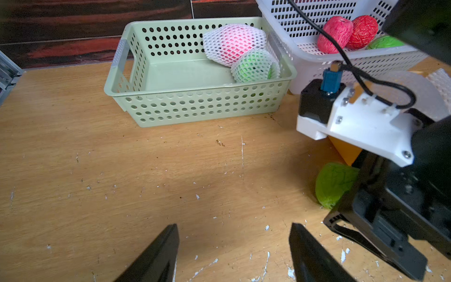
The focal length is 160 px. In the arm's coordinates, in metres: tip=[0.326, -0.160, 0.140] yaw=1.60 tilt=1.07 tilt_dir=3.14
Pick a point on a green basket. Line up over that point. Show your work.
Green basket: at (195, 107)
Where the gripper would land: (225, 246)
Offset right in the picture: about -0.056 m
Offset up in the picture: about 0.188 m
Picture right, in the arm's axes = (cos(yaw), sin(yaw)) = (cos(1.60), sin(1.60)) = (-0.029, 1.000)
Picture up, in the arm's axes = (-sin(yaw), cos(yaw)) = (-1.000, -0.029)
Move = offset right * picture right + offset up * picture up = -0.056 * (-0.029, 1.000) + 0.188 * (-1.000, -0.029) = (-0.186, -0.061) m
Target = tip + move = (0.326, -0.160) + (-0.186, -0.061) = (0.140, -0.221) m
Length of the move = sqrt((-0.186)^2 + (-0.061)^2) = 0.196 m
Already lined up (within 0.02 m)? 0.196 >= 0.02, so no
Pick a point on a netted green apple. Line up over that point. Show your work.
Netted green apple: at (253, 65)
Where the gripper would land: (225, 246)
Offset right in the picture: about 0.044 m
Offset up in the picture: about 0.252 m
Picture right, in the arm's axes = (cos(yaw), sin(yaw)) = (cos(1.60), sin(1.60)) = (-0.029, 1.000)
Picture up, in the arm's axes = (-sin(yaw), cos(yaw)) = (-1.000, -0.029)
Move = offset right * picture right + offset up * picture up = 0.044 * (-0.029, 1.000) + 0.252 * (-1.000, -0.029) = (-0.253, 0.037) m
Target = tip + move = (0.326, -0.160) + (-0.253, 0.037) = (0.073, -0.123) m
Length of the move = sqrt((-0.253)^2 + 0.037^2) = 0.256 m
Already lined up (within 0.02 m)? 0.256 >= 0.02, so no
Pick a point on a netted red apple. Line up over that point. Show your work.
Netted red apple: at (234, 44)
Where the gripper would land: (225, 246)
Offset right in the picture: about 0.010 m
Offset up in the picture: about 0.320 m
Picture right, in the arm's axes = (cos(yaw), sin(yaw)) = (cos(1.60), sin(1.60)) = (-0.029, 1.000)
Picture up, in the arm's axes = (-sin(yaw), cos(yaw)) = (-1.000, -0.029)
Move = offset right * picture right + offset up * picture up = 0.010 * (-0.029, 1.000) + 0.320 * (-1.000, -0.029) = (-0.320, 0.001) m
Target = tip + move = (0.326, -0.160) + (-0.320, 0.001) = (0.006, -0.159) m
Length of the move = sqrt((-0.320)^2 + 0.001^2) = 0.320 m
Already lined up (within 0.02 m)? 0.320 >= 0.02, so no
